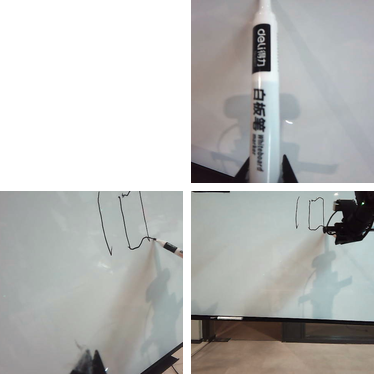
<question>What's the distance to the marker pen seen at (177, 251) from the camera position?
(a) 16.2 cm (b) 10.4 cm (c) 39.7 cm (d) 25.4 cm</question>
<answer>c</answer>
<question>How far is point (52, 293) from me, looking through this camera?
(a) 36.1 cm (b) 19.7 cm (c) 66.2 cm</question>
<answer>a</answer>
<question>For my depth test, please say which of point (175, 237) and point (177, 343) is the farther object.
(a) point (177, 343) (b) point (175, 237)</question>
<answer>a</answer>
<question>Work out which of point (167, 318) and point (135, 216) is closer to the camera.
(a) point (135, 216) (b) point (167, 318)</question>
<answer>a</answer>
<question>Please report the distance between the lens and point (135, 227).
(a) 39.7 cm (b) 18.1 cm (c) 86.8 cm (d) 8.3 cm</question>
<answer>a</answer>
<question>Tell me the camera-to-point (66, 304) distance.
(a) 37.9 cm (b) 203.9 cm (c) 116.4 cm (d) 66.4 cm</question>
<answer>a</answer>
